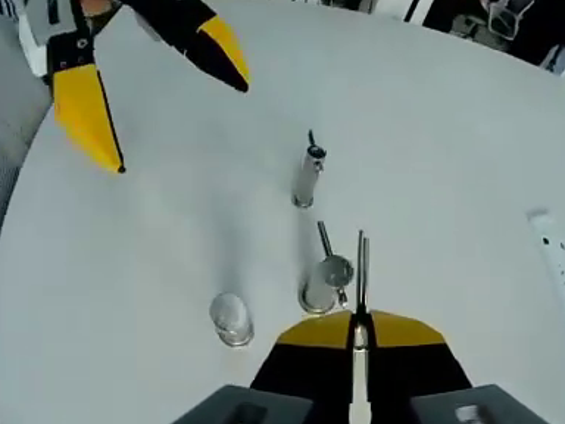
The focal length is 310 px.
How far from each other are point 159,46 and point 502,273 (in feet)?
1.60

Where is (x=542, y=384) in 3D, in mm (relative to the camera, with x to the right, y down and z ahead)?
(231, 181, 185)

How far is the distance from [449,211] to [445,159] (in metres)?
0.07

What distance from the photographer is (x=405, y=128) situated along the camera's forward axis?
32.9 centimetres

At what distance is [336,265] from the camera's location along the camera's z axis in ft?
0.55

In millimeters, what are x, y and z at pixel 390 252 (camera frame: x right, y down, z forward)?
(89, 35, 249)

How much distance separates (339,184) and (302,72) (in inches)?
6.60

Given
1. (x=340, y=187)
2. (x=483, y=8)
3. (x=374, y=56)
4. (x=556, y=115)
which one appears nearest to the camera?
(x=340, y=187)

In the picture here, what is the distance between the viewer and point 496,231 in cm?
27.1

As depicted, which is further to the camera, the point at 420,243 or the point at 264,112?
the point at 264,112

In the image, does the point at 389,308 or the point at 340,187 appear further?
the point at 340,187

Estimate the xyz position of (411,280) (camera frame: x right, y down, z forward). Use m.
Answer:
(0.104, 0.059, 0.238)

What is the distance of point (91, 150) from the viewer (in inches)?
4.23

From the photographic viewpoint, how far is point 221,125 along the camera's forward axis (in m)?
0.30

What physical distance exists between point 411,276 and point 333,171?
0.12 metres

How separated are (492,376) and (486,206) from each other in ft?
0.60

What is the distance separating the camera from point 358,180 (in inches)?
11.15

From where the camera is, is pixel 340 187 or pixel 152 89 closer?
pixel 340 187

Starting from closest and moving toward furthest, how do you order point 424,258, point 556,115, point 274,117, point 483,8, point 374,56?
point 424,258
point 274,117
point 374,56
point 556,115
point 483,8

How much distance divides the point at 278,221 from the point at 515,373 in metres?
0.26

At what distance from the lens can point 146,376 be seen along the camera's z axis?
0.18m

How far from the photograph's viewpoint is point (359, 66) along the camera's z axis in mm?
381

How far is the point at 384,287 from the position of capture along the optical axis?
0.763 ft
